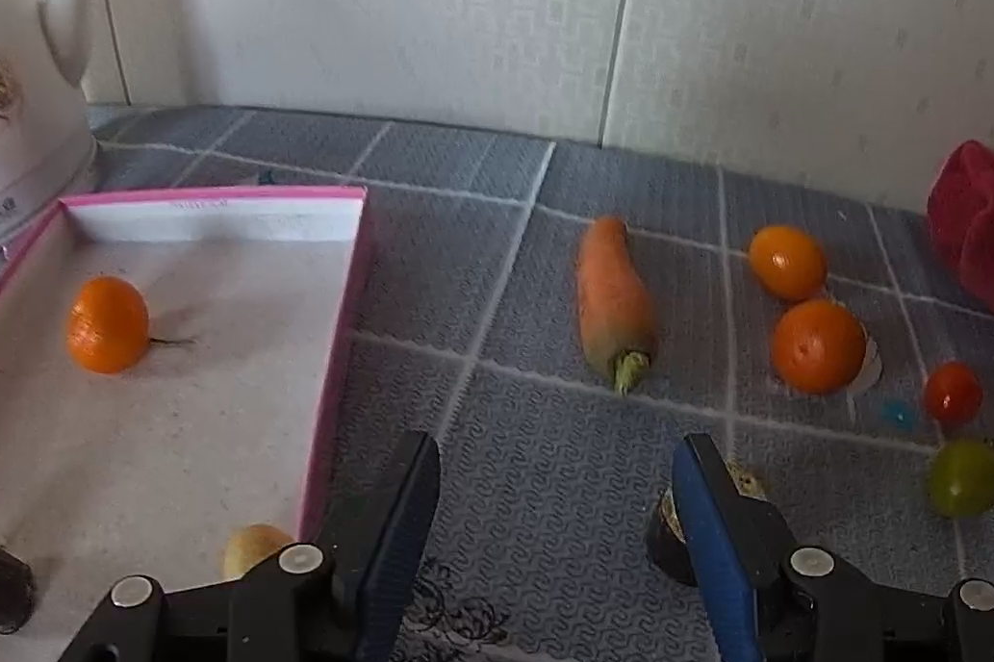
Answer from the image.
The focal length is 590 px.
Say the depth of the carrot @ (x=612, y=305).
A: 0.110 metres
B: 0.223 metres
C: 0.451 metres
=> B
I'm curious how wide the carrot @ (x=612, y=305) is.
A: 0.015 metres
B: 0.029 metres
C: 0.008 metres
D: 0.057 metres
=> B
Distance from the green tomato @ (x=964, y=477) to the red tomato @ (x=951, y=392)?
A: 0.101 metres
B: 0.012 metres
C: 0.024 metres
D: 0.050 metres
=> D
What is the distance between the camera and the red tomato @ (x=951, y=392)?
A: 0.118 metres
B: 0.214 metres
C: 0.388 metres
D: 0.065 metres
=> B
